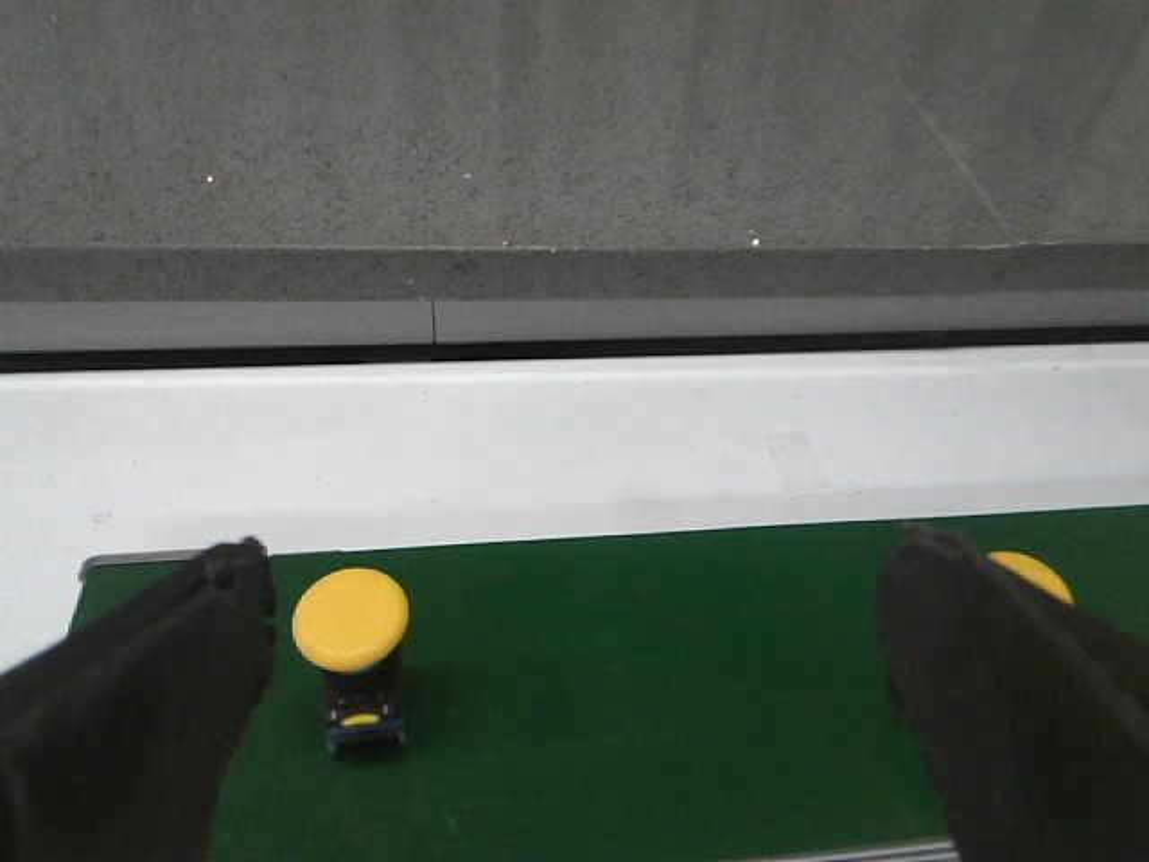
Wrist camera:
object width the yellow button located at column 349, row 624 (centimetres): 3.8
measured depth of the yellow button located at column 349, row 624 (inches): 11.8
